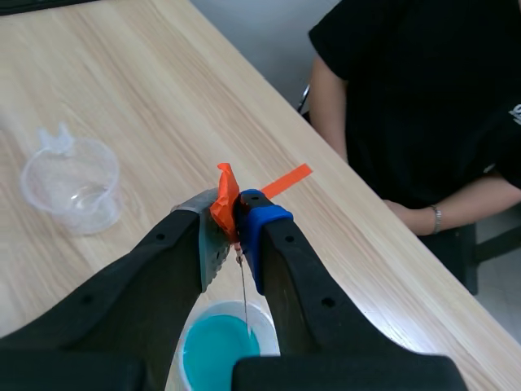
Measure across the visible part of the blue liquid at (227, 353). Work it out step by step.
Physical span ~ 8.2 cm
Edge pixels: (182, 353), (259, 353)
Apparent span = 259 - 182 = 77 px
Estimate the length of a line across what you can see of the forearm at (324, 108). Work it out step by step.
Physical span ~ 7.4 cm
Edge pixels: (310, 109), (345, 108)
Apparent span = sqrt((345 - 310)**2 + (109 - 108)**2) = 35 px
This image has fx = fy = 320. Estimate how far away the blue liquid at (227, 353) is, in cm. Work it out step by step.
Distance = focal length * physical span / apparent span = 320 * 8.2 / 77 = 34.1 cm
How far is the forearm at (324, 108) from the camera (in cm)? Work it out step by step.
Distance = focal length * physical span / apparent span = 320 * 7.4 / 35 = 67.7 cm
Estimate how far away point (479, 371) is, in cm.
41.5
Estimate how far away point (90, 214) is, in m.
0.344
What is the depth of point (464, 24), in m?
0.480
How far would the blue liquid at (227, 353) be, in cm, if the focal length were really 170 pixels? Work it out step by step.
Distance = focal length * physical span / apparent span = 170 * 8.2 / 77 = 18.1 cm
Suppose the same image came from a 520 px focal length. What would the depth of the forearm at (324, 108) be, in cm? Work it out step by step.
Distance = focal length * physical span / apparent span = 520 * 7.4 / 35 = 109.9 cm
